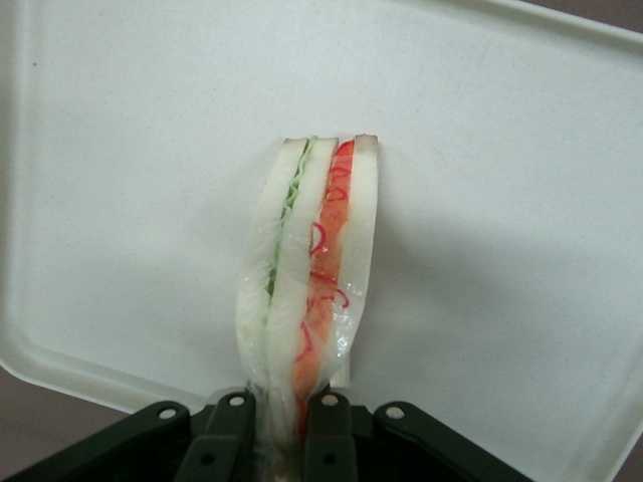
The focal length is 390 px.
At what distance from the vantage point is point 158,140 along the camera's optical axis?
0.671 ft

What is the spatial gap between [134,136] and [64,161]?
0.044 meters

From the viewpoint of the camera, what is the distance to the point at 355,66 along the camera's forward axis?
185 millimetres

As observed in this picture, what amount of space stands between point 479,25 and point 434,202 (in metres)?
0.082

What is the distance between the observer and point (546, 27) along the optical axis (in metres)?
0.172

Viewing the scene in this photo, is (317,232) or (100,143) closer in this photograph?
(317,232)

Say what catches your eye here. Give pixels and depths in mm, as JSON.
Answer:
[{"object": "tray", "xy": [501, 151], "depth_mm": 188}]

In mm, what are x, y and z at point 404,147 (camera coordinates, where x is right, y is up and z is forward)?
(40, 49, 193)

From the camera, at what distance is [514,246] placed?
19.9cm

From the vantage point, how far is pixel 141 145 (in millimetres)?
206

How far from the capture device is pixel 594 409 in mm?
217

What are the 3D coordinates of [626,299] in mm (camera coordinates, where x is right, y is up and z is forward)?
(156, -28, 200)

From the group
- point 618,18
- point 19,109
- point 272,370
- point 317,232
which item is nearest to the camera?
point 272,370

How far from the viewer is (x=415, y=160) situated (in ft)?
0.635

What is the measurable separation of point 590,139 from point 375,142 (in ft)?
0.332

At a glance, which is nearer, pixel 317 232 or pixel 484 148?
pixel 317 232

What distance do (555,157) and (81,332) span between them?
0.284m

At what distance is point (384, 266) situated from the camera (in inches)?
8.23
